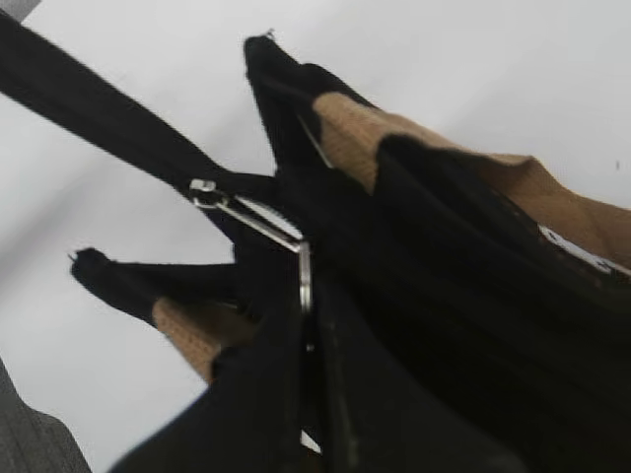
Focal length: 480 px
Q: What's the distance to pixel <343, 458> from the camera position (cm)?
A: Approximately 5.8 cm
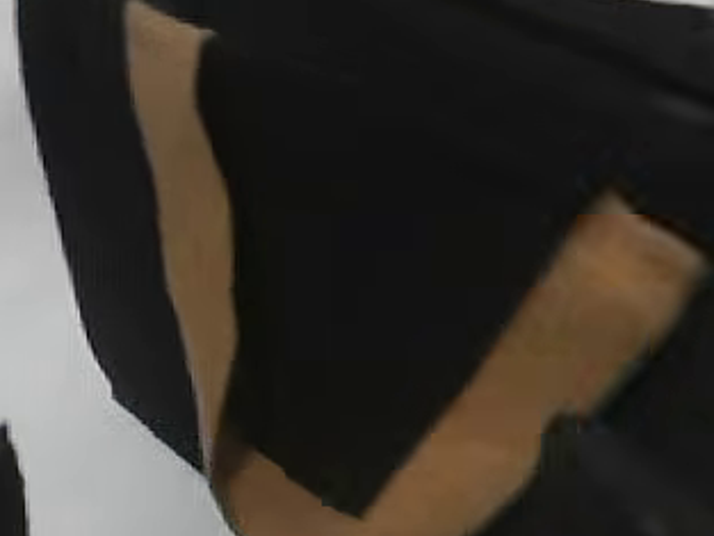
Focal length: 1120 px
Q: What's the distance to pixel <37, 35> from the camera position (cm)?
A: Approximately 29.9 cm
